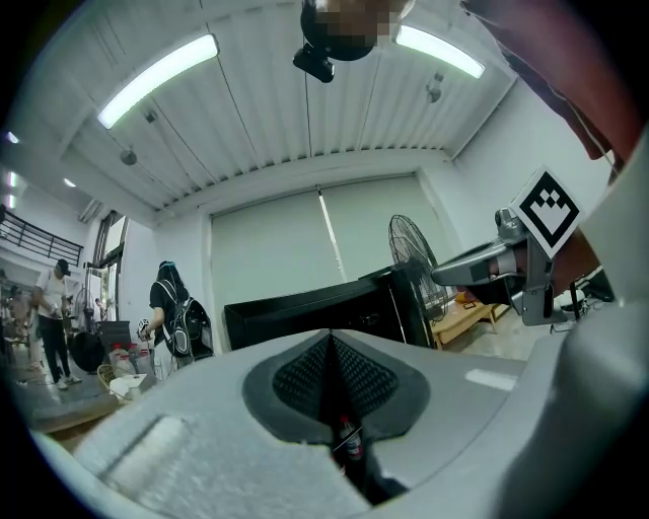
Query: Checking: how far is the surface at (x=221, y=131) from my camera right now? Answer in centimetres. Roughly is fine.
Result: 120 cm
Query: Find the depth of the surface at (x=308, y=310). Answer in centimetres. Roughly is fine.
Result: 23 cm
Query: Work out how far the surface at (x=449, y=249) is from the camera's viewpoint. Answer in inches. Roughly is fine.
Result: 78 in
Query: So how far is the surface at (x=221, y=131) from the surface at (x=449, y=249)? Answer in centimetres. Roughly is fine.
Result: 339 cm
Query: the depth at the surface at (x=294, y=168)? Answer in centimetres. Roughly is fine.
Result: 193 cm
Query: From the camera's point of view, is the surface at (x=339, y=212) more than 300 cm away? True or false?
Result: false
